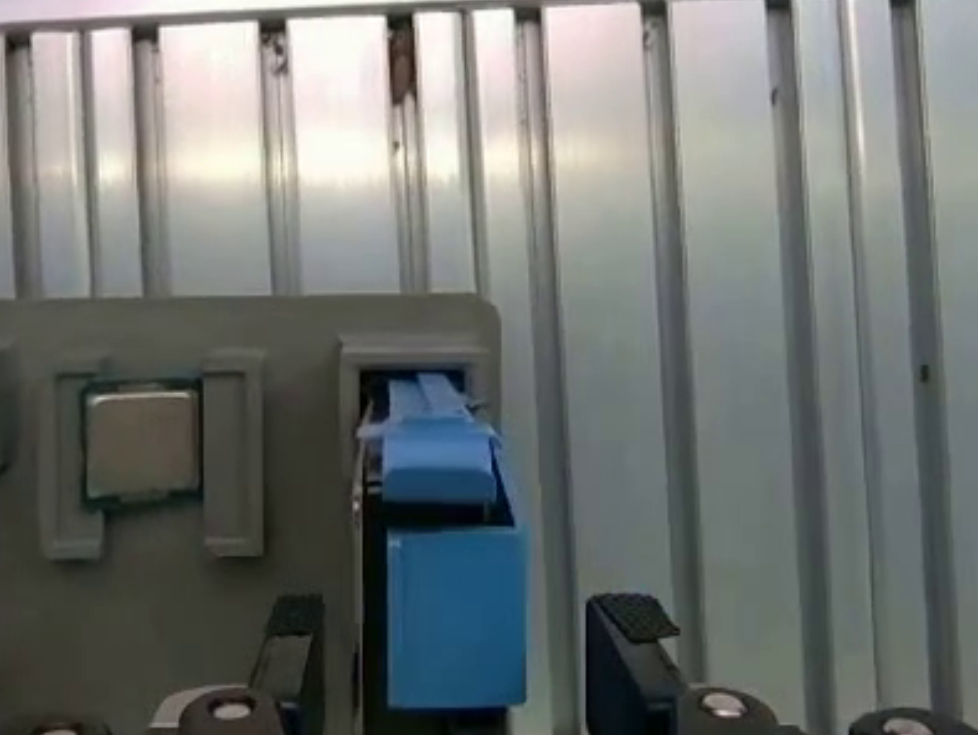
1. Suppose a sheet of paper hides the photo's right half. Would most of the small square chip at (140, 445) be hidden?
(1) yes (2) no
2
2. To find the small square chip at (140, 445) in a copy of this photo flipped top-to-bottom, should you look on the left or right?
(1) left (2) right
1
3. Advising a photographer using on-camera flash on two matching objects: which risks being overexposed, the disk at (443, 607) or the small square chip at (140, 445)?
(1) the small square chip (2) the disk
2
